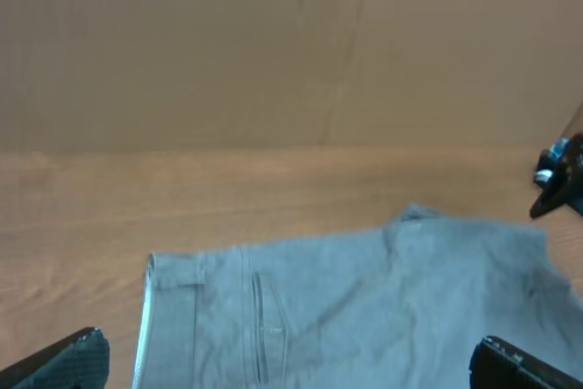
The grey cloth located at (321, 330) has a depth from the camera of 38.5 centimeters.
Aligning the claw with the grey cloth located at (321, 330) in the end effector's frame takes 2.9 centimeters right and 20.2 centimeters down.
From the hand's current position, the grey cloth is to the right.
